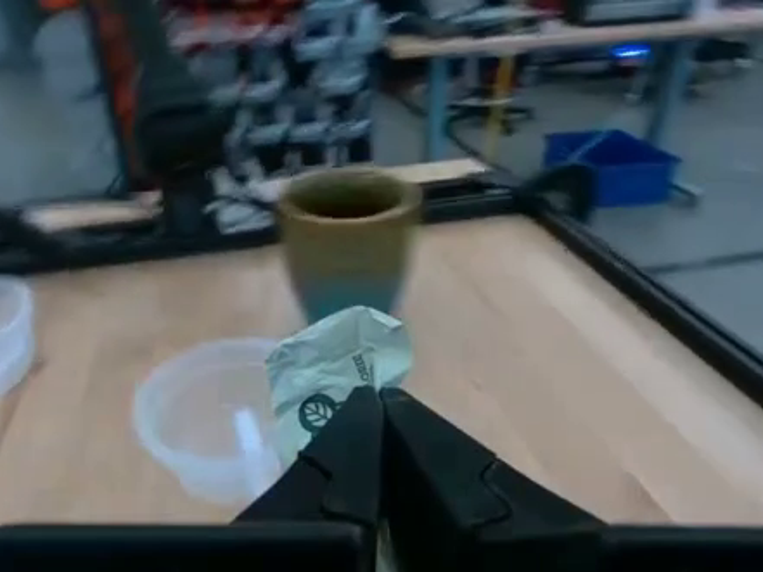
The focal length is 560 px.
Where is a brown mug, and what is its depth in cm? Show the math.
Location: (359, 199)
Opposite edges: (285, 249), (412, 234)
Size in pixels = sqrt((412 - 285)^2 + (249 - 234)^2) = 128 px
True size ≈ 8.8 cm
Distance = focal length * true size / size in pixels = 560 * 8.8 / 128 = 38.5 cm
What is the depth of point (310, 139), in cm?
211.7
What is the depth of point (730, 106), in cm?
370.9
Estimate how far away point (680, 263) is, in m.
2.069
